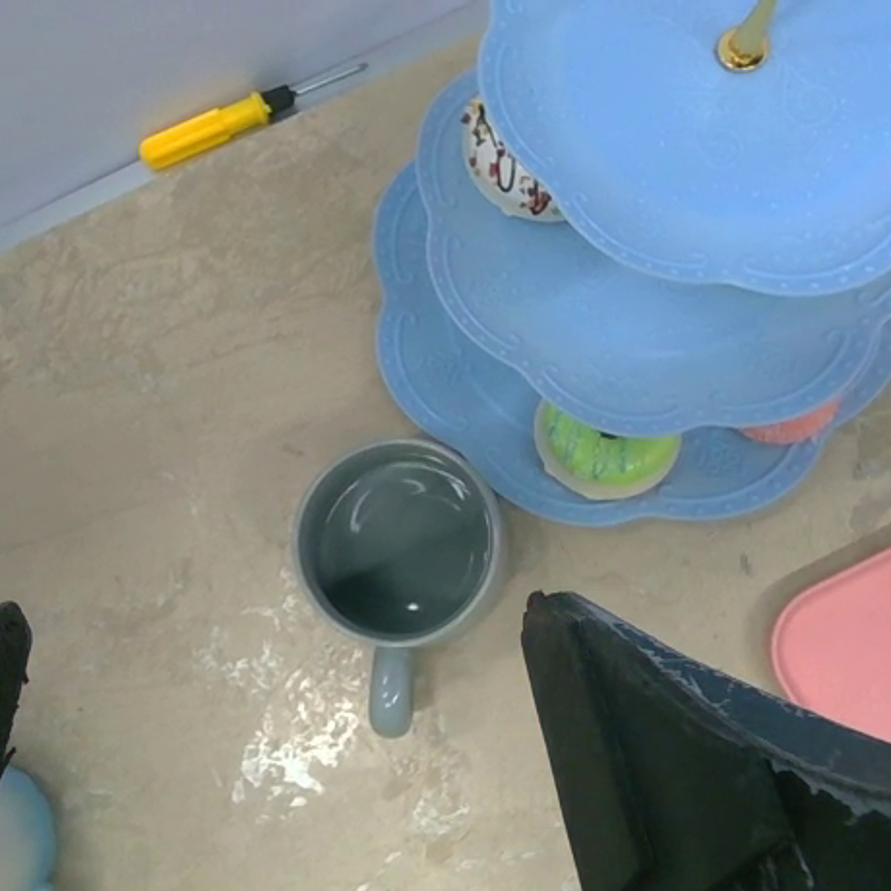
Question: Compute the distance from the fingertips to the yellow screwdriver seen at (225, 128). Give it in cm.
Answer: 42.5

